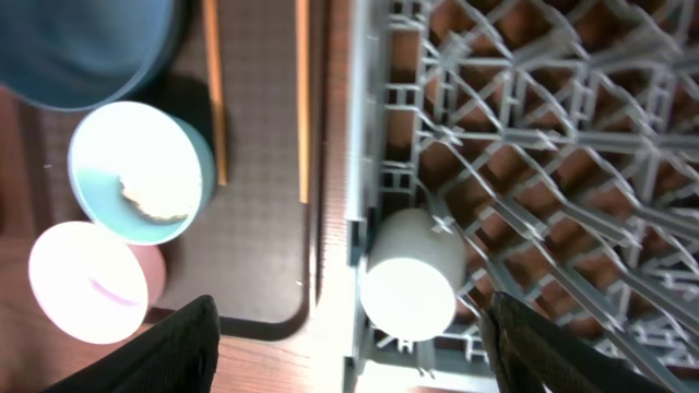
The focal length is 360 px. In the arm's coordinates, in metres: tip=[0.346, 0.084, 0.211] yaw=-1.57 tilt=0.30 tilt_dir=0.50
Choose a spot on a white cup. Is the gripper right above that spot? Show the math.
White cup: pixel (411, 283)
Going straight down, the gripper lands at: (384, 195)
Gap right in the image ≈ 0.022 m
Gap up in the image ≈ -0.041 m
Image right, in the arm's axes = (cos(yaw), sin(yaw)) = (cos(-1.57), sin(-1.57)) = (0.001, -1.000)
Image up, in the arm's axes = (-sin(yaw), cos(yaw)) = (1.000, 0.001)
Move = gap right * image right + gap up * image up = 0.022 * (0.001, -1.000) + (-0.041) * (1.000, 0.001) = (-0.041, -0.022) m
Target = tip + move = (0.346, 0.084) + (-0.041, -0.022) = (0.305, 0.062) m
Distance to move = sqrt((-0.041)^2 + (-0.022)^2) = 0.047 m
Lined up (within 0.02 m)? 0.047 >= 0.02, so no
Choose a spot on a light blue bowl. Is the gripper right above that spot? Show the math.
Light blue bowl: pixel (129, 134)
Going straight down, the gripper lands at: (384, 195)
Gap right in the image ≈ -0.222 m
Gap up in the image ≈ 0.050 m
Image right, in the arm's axes = (cos(yaw), sin(yaw)) = (cos(-1.57), sin(-1.57)) = (0.001, -1.000)
Image up, in the arm's axes = (-sin(yaw), cos(yaw)) = (1.000, 0.001)
Move = gap right * image right + gap up * image up = -0.222 * (0.001, -1.000) + 0.050 * (1.000, 0.001) = (0.050, 0.222) m
Target = tip + move = (0.346, 0.084) + (0.050, 0.222) = (0.396, 0.306) m
Distance to move = sqrt(0.050^2 + 0.222^2) = 0.228 m
Lined up (within 0.02 m)? 0.228 >= 0.02, so no
